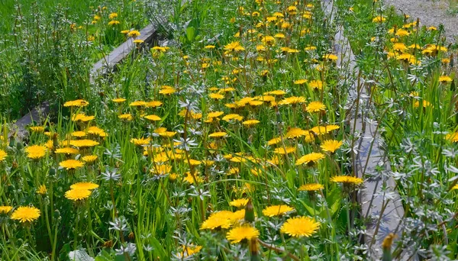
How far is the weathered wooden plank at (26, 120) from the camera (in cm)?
395.5
